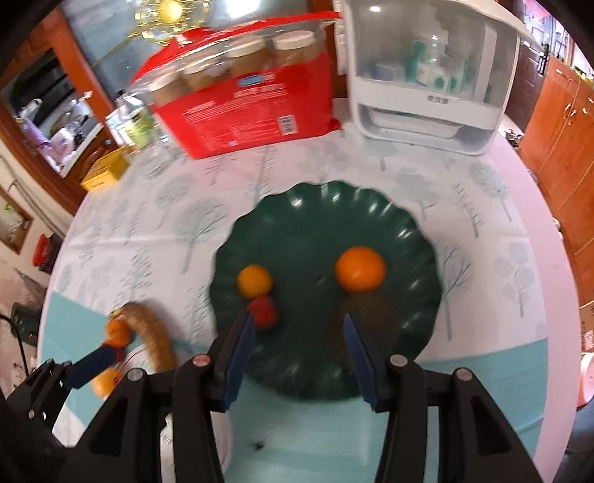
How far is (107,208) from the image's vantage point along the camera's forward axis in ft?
1.362

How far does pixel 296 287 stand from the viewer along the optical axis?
0.241m

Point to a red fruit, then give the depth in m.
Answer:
(265, 314), 0.205 m

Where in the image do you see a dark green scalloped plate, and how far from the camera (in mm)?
(321, 222), 272 mm

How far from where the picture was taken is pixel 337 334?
177mm

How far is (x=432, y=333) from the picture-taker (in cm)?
17.3

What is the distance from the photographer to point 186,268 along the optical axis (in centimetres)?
28.6

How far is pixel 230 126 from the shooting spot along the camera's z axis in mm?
338

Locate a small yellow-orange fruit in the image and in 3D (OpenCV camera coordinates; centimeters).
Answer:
(254,281), at (-4.2, 3.9, 22.8)

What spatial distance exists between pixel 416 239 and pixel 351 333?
16.6 centimetres

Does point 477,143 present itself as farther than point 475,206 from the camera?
Yes

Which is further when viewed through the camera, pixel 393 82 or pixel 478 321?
pixel 393 82

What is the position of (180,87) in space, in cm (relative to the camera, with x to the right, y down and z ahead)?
(-17.6, -23.7, 26.4)

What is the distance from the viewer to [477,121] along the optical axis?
0.230 meters

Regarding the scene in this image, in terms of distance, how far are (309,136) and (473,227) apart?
11.66 inches

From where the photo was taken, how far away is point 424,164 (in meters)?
0.307

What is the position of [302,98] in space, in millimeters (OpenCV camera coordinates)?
(7, -214, 300)

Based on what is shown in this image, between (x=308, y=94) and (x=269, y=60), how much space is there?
79 mm

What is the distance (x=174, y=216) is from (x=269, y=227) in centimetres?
18.1

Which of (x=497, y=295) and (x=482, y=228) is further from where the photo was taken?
(x=482, y=228)

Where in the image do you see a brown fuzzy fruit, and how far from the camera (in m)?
(374,317), 0.163 m
